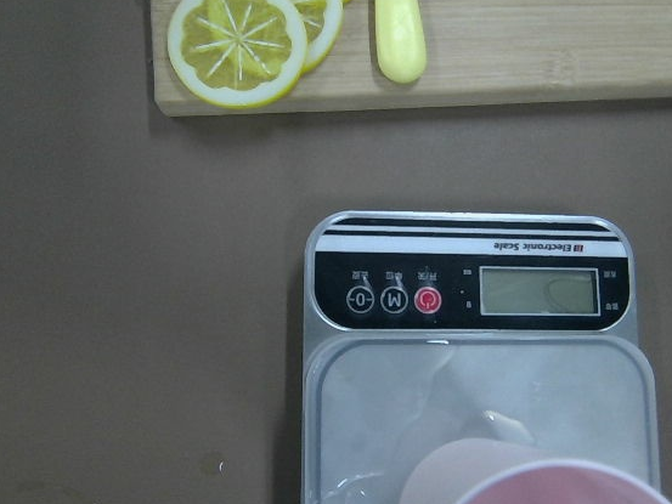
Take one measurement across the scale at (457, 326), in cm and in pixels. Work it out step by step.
True size ≈ 14.2 cm
Edge pixels: (304, 388), (653, 388)
Size in pixels = 653 - 304 = 349 px
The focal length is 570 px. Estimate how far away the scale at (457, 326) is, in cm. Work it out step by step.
Depth = focal length × true size / size in pixels = 570 × 14.2 / 349 = 23.2 cm
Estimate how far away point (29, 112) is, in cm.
25.4
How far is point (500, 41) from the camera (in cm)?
26.3
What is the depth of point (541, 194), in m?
0.275
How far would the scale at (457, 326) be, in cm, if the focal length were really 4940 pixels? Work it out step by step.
Depth = focal length × true size / size in pixels = 4940 × 14.2 / 349 = 201.0 cm
